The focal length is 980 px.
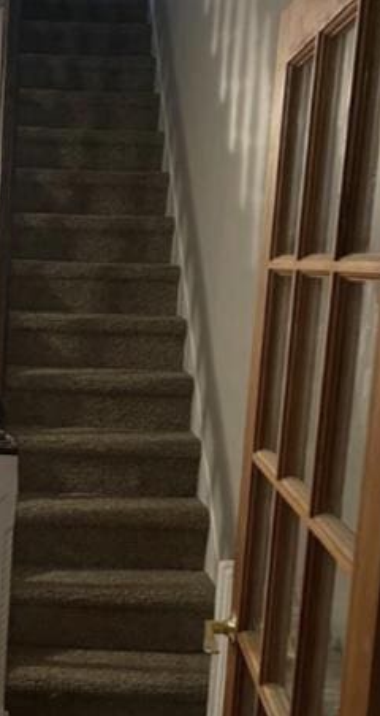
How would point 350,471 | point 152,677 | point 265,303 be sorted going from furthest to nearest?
point 152,677 > point 265,303 > point 350,471

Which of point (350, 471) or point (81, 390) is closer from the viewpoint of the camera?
point (350, 471)

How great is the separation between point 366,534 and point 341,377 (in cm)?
28

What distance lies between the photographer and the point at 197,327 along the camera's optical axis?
3572mm

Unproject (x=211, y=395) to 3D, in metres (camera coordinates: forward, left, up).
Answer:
(3.23, -0.07, -0.12)

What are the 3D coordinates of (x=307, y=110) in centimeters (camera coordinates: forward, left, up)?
(154, -18, 38)

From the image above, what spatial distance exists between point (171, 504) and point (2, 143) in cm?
146

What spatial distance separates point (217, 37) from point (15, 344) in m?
1.32

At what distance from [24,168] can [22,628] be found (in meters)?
2.28

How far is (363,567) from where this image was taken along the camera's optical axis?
103cm

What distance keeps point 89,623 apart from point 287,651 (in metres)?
1.55

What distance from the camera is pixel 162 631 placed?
2.91m

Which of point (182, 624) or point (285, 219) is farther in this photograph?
point (182, 624)

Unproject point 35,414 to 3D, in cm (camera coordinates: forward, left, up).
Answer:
(350, 55, -20)

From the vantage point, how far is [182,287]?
153 inches

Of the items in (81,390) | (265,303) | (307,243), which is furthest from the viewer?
(81,390)

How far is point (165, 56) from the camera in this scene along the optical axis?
4843 millimetres

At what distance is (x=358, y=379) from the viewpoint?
3.99 feet

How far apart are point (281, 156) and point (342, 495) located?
65 centimetres

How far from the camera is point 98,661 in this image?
2.82 meters

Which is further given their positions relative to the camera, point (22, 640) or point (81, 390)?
point (81, 390)

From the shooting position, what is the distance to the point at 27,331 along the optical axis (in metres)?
3.70

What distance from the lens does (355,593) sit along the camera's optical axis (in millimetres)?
1055
